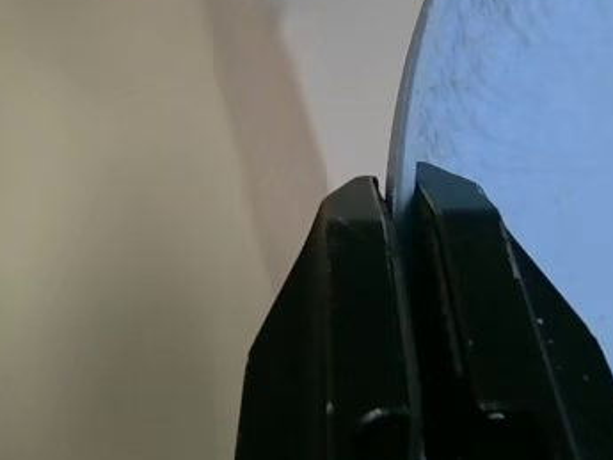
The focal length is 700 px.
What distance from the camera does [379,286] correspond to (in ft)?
0.23

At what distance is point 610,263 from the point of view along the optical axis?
0.12 m

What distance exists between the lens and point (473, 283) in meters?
0.07

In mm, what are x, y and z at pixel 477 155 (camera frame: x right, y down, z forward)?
(28, -12, 115)

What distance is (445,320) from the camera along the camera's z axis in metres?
0.07

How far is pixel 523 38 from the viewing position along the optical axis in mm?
120

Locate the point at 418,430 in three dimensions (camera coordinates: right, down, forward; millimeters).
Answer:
(10, 17, 63)

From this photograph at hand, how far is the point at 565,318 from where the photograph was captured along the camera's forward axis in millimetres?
69

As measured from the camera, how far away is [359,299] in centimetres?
7.0

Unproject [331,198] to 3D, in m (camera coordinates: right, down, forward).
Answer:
(0.003, -0.004, 0.083)

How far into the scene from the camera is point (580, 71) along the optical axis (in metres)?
0.12

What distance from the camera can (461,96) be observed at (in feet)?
0.38
